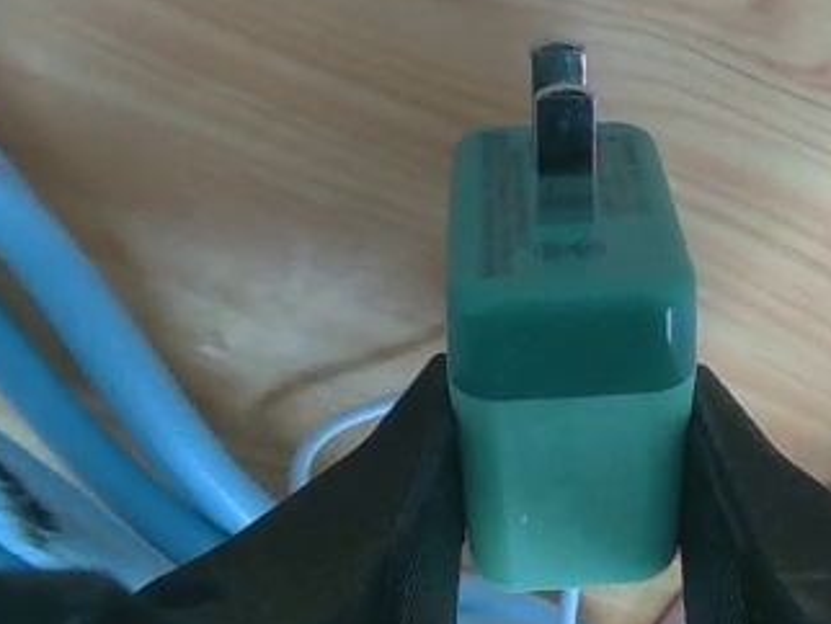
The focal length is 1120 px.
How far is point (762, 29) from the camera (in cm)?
16.9
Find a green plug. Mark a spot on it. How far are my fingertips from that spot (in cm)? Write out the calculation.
Where the fingertips would meet: at (580, 374), depth ≈ 14.9 cm
Green plug: at (569, 282), depth ≈ 10.9 cm
Forward = object depth - fingertip depth = 10.9 - 14.9 = -4.0 cm
Right of the fingertips ≈ -0.1 cm
Down from the fingertips ≈ -1.4 cm
Straight-line distance = √(forward² + right² + down²) = √((-4.0)² + (-0.1)² + (-1.4)²) = 4.2 cm
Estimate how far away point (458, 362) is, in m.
0.112
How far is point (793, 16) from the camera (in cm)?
16.9
